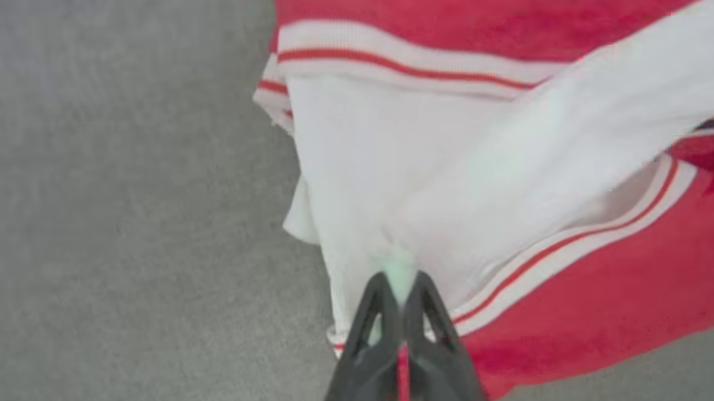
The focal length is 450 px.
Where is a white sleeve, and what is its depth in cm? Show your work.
Pixel: (553, 163)
Endpoints: (552, 77), (616, 187)
Apparent size = √((616 − 552)² + (187 − 77)²) = 127 px
Real size ≈ 5.3 cm
Distance from the camera = focal length × real size ÷ apparent size = 450 × 5.3 ÷ 127 = 18.8 cm
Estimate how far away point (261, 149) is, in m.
0.193
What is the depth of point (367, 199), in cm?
17.1
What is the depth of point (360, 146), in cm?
17.0
